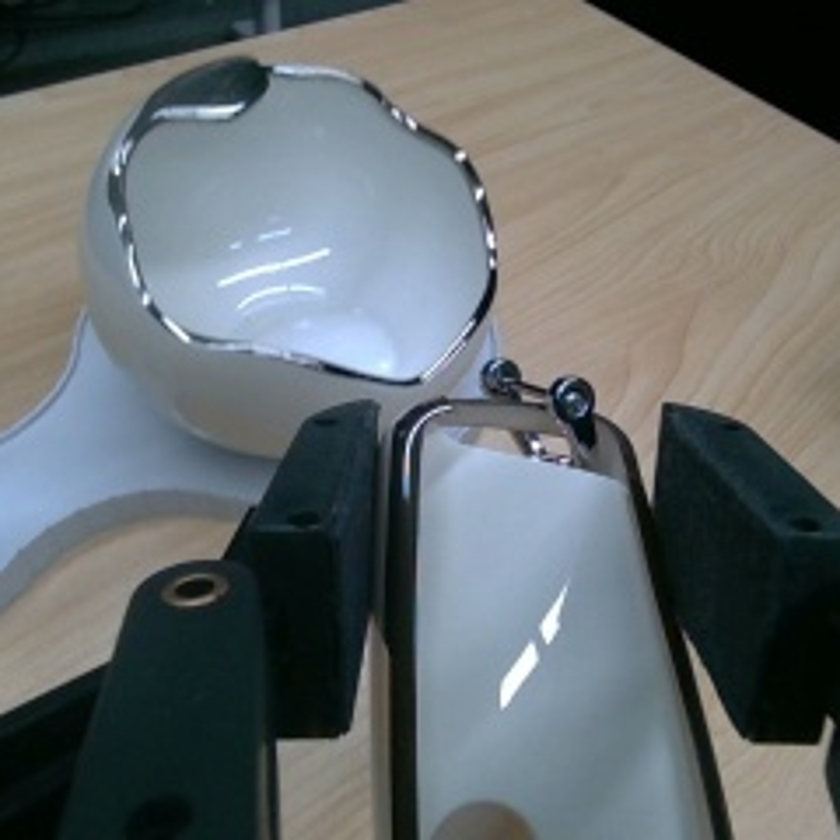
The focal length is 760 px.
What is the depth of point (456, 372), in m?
0.241
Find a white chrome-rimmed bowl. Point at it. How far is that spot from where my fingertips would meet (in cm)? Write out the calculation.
Where the fingertips would meet: pixel (509, 471), depth: about 11.4 cm
White chrome-rimmed bowl: pixel (292, 239), depth: about 28.8 cm
Ahead = object depth - fingertip depth = 28.8 - 11.4 = 17.4 cm
Right of the fingertips: about -6.8 cm
Down from the fingertips: about -7.6 cm
Straight-line distance = sqrt(ahead^2 + right^2 + down^2) = sqrt(17.4^2 + (-6.8)^2 + (-7.6)^2) = 20.2 cm
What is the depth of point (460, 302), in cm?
26.5
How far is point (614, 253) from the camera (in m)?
0.391
